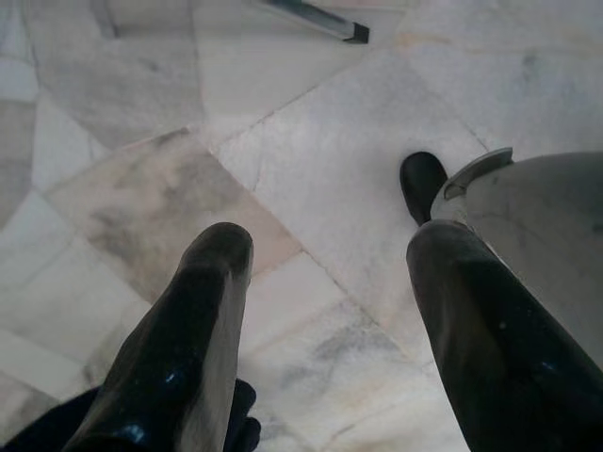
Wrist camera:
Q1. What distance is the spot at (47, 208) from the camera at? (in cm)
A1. It's 70.2 cm away.

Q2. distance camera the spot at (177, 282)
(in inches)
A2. The camera is 2.7 in from the spot at (177, 282).

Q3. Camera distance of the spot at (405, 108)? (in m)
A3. The depth is 0.574 m.

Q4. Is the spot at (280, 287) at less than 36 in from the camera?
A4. Yes

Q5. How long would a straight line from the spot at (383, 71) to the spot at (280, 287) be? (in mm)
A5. 388 mm

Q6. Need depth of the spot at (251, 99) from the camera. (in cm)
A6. 60.1 cm from the camera.

